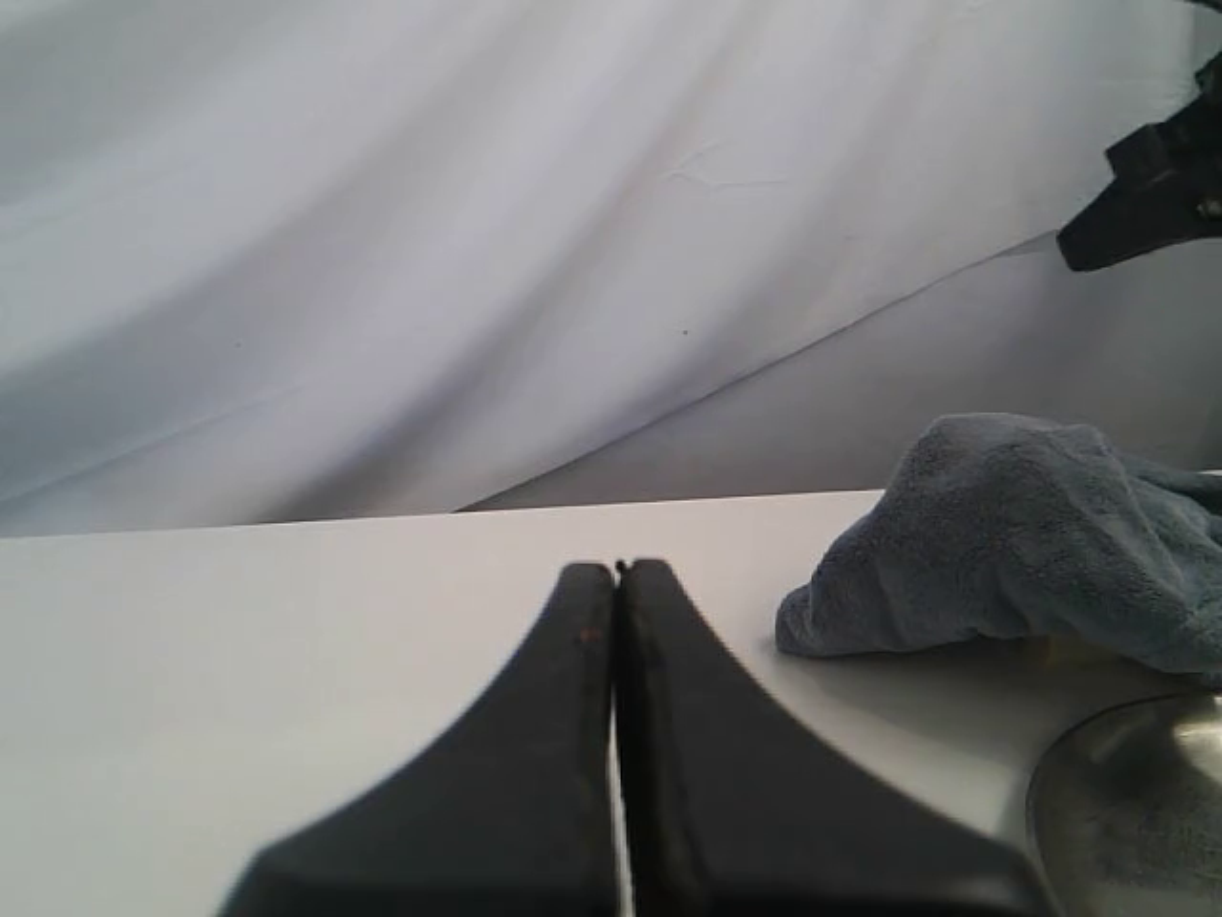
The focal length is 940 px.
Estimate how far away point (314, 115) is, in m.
0.61
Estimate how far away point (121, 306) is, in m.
0.63
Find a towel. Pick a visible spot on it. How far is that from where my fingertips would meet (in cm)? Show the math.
Where the fingertips would meet: pixel (620, 666), depth ≈ 12.0 cm
Towel: pixel (1022, 545), depth ≈ 32.1 cm
Ahead = object depth − fingertip depth = 32.1 − 12.0 = 20.1 cm
Right of the fingertips ≈ 13.9 cm
Down from the fingertips ≈ 1.2 cm
Distance = √(ahead² + right² + down²) = √(20.1² + 13.9² + 1.2²) = 24.5 cm
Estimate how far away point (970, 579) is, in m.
0.34
